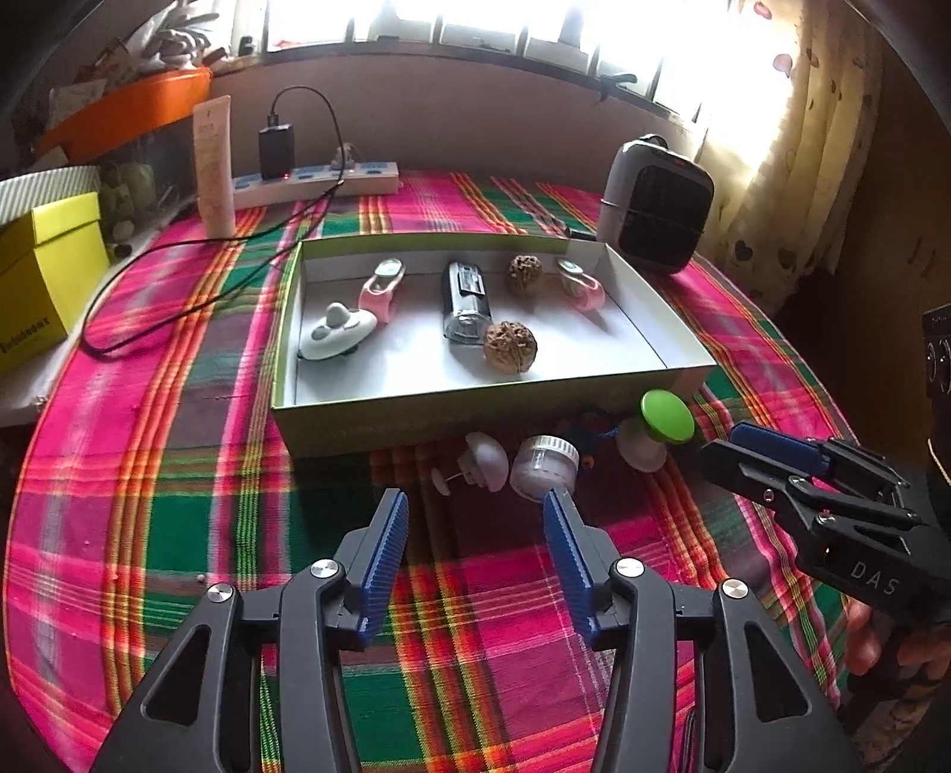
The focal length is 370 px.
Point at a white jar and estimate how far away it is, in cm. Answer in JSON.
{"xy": [546, 460], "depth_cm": 14.2}
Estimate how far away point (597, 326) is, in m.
0.250
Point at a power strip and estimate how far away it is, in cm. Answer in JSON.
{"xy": [371, 178], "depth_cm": 35.1}
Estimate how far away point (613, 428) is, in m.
0.163
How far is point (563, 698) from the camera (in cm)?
10.1
